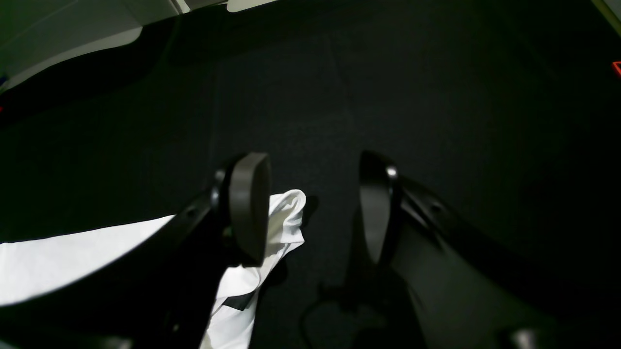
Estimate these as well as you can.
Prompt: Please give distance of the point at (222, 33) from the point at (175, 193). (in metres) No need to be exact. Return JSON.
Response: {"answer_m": 0.35}

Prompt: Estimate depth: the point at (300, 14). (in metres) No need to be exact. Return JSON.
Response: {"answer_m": 0.52}

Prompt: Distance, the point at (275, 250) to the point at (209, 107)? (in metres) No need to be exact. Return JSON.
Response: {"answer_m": 0.27}

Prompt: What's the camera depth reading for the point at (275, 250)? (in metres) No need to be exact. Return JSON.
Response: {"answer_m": 0.30}

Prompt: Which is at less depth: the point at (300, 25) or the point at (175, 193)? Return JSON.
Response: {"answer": "point at (175, 193)"}

